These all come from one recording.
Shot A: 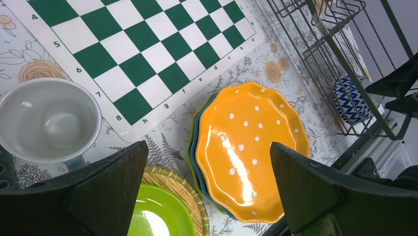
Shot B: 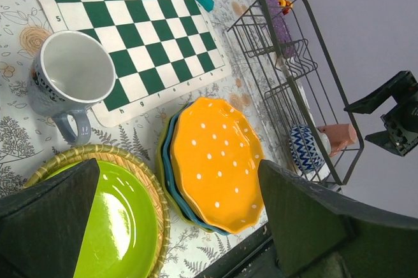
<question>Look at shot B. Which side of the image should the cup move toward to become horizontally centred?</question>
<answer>Right</answer>
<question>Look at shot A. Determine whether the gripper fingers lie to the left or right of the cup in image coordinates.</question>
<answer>Right</answer>
